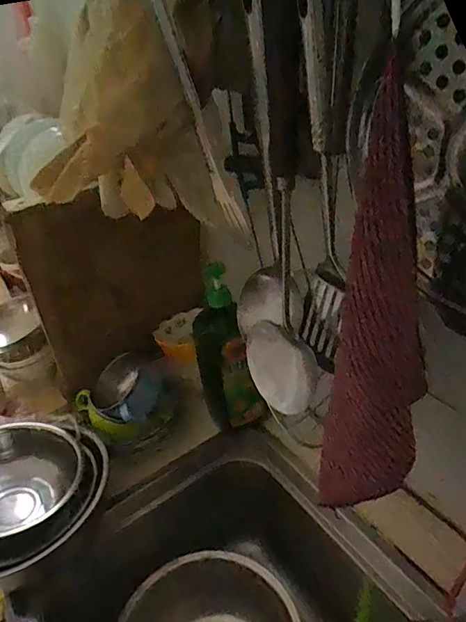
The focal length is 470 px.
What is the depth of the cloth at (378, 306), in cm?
35.7
